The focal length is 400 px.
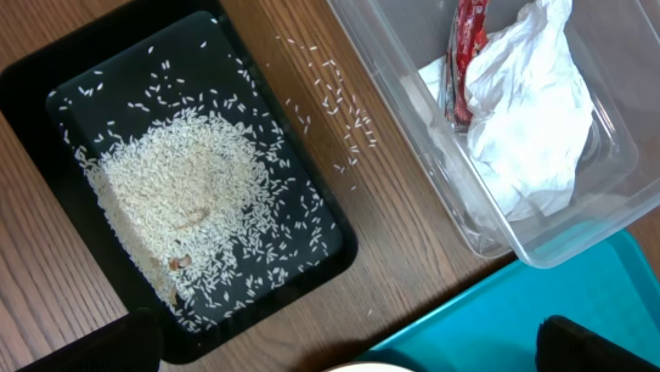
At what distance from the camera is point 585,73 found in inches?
14.19

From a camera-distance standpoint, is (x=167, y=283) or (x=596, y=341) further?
(x=167, y=283)

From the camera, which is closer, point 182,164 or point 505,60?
point 505,60

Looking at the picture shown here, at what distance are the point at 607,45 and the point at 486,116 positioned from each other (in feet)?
0.439

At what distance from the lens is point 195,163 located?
35.3 centimetres

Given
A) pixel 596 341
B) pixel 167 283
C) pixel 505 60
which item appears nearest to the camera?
pixel 596 341

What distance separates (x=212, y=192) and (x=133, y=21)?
15.8 centimetres

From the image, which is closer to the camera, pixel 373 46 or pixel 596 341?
pixel 596 341

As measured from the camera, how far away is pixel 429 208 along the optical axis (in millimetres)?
363

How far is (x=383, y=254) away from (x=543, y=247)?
0.137m

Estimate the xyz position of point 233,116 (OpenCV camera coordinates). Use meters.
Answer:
(-0.084, -0.062, 0.355)

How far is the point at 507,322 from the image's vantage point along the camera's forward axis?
1.190 feet

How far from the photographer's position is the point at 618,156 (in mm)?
363

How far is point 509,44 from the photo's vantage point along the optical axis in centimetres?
32.8

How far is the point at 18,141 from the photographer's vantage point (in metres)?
0.345

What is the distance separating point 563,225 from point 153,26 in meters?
0.385

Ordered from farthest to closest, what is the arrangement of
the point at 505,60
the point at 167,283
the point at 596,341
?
the point at 167,283 → the point at 505,60 → the point at 596,341

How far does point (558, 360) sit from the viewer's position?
83 millimetres

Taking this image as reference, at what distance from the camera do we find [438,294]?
362mm

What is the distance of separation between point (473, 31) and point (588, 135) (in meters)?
0.155

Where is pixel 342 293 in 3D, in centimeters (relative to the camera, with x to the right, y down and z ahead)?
(1.1, 9.8, 35.9)

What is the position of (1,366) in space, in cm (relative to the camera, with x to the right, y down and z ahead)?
(-27.6, 15.2, 34.4)

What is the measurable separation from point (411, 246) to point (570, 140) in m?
0.167
